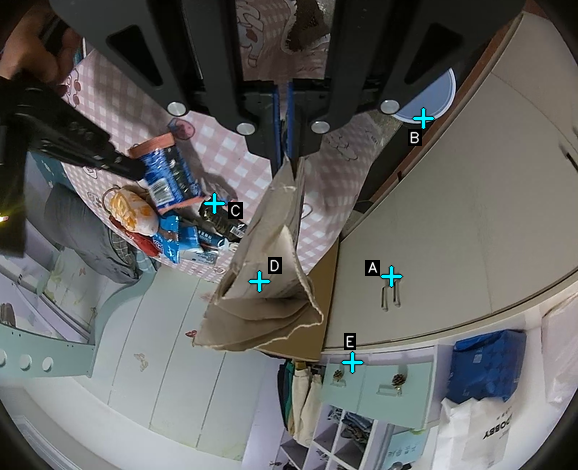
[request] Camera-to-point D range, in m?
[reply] 0.108 metres
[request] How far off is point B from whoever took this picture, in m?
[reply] 0.491 metres
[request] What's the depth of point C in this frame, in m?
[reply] 0.264 metres
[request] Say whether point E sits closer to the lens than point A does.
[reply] nope
